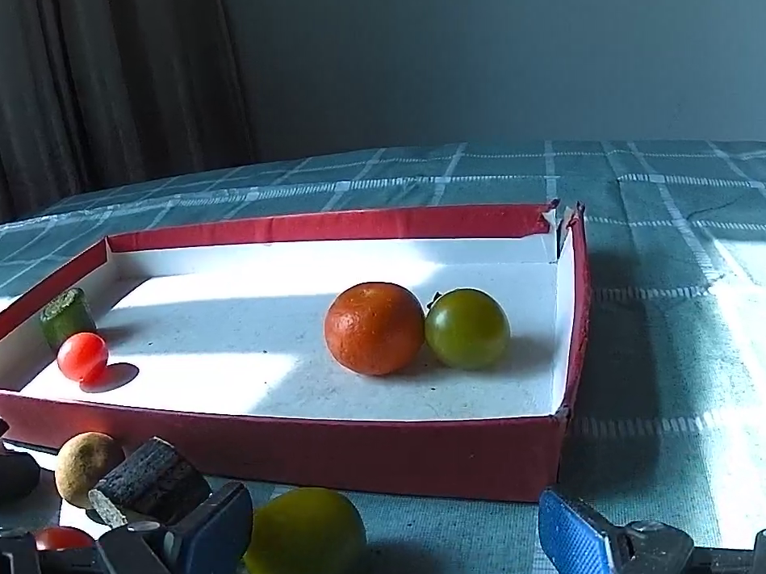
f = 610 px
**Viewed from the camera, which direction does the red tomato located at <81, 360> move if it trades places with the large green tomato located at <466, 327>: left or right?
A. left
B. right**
B

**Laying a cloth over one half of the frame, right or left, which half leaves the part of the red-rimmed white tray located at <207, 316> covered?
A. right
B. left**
B

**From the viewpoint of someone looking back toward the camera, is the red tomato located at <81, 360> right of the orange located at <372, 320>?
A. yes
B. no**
A

